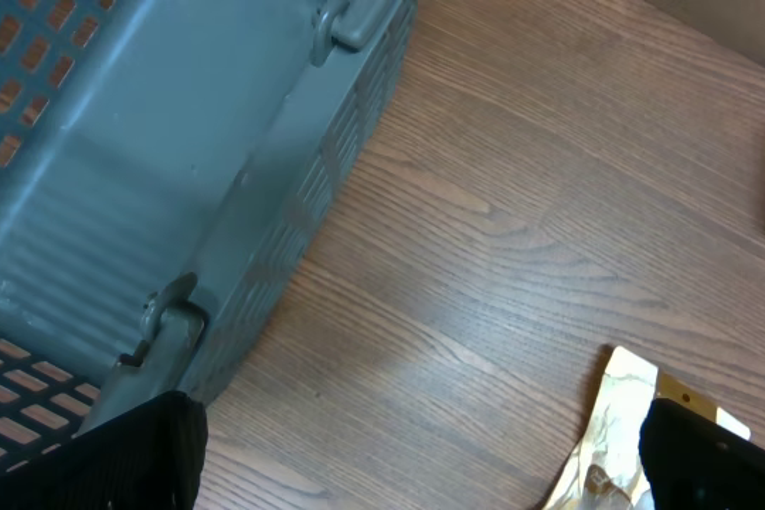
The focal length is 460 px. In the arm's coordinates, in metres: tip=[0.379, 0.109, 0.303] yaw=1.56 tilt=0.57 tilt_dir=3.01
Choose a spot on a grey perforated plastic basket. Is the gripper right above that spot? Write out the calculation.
Grey perforated plastic basket: pixel (170, 118)
Spot straight below the gripper: (389, 332)
Gap right in the image ≈ -0.191 m
Gap up in the image ≈ 0.182 m
Image right, in the arm's axes = (cos(yaw), sin(yaw)) = (cos(1.56), sin(1.56)) = (0.011, 1.000)
Image up, in the arm's axes = (-sin(yaw), cos(yaw)) = (-1.000, 0.011)
Move = gap right × image right + gap up × image up = -0.191 × (0.011, 1.000) + 0.182 × (-1.000, 0.011) = (-0.184, -0.189) m
Target = tip + move = (0.379, 0.109) + (-0.184, -0.189) = (0.195, -0.080) m
Length of the move = √((-0.184)² + (-0.189)²) = 0.264 m
Lined up (within 0.02 m)? 0.264 ≥ 0.02, so no
